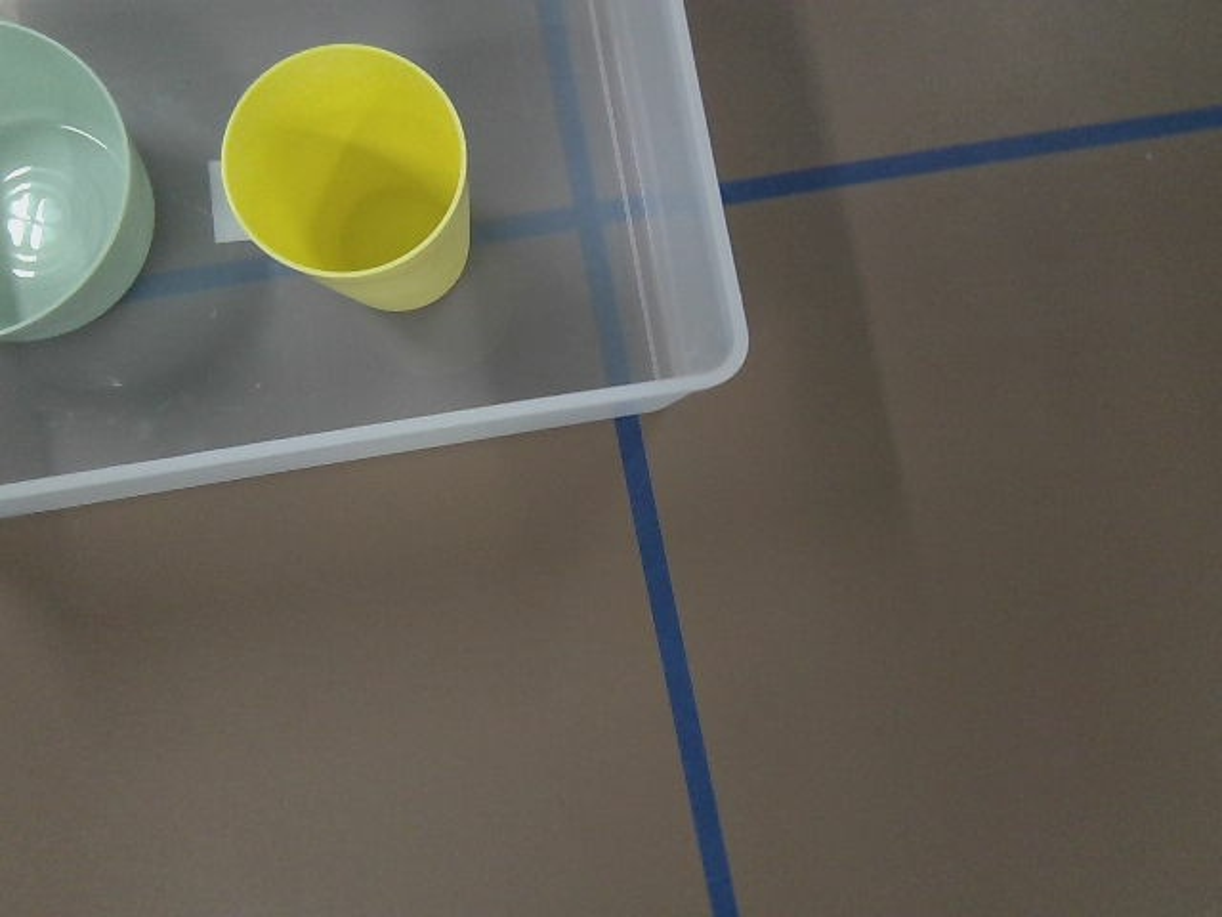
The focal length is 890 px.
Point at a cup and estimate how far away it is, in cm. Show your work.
Pixel: (73, 180)
Edges: (77, 58), (77, 327)
Size in pixels = 327 - 58 = 269 px
Real size ~ 9.8 cm
Depth = focal length * real size / size in pixels = 890 * 9.8 / 269 = 32.4 cm
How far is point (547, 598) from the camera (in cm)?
34.8
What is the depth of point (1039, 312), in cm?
36.8
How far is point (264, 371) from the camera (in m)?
0.353
